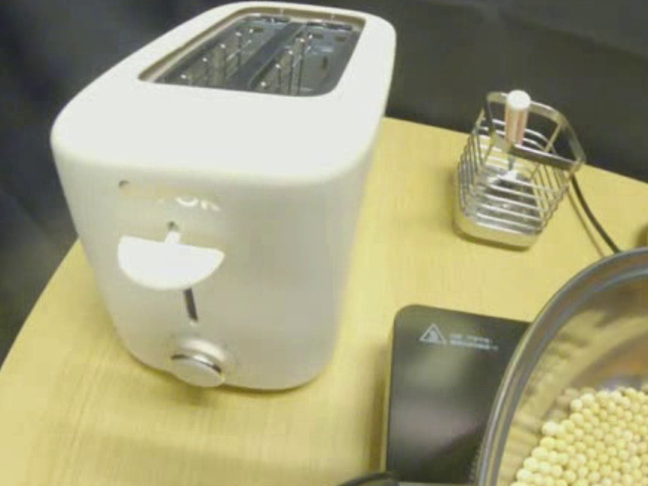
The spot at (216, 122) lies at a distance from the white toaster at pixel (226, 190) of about 3.1 cm.
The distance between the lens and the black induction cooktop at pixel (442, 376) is 23.3 cm.
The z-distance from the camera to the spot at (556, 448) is 17.3 cm.
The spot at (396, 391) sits 22.5 cm from the camera.
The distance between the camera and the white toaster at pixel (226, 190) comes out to 16.3 cm.
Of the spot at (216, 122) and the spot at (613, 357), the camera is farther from the spot at (613, 357).
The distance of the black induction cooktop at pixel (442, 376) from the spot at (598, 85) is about 46.8 cm.
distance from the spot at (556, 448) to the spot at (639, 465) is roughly 5.0 cm
